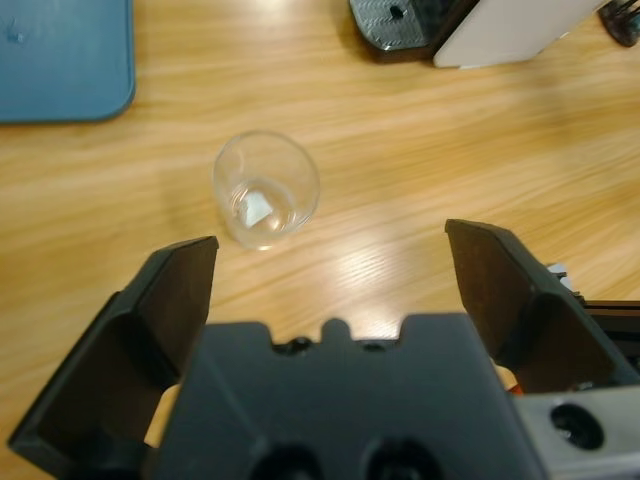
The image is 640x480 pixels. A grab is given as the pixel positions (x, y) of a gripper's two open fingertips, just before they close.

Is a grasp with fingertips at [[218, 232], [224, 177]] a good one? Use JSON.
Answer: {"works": false, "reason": "finger_hits_object"}

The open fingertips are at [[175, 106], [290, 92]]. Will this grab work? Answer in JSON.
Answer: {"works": false, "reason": "misses"}

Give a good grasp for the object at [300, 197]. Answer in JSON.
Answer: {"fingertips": [[200, 173], [310, 146]]}

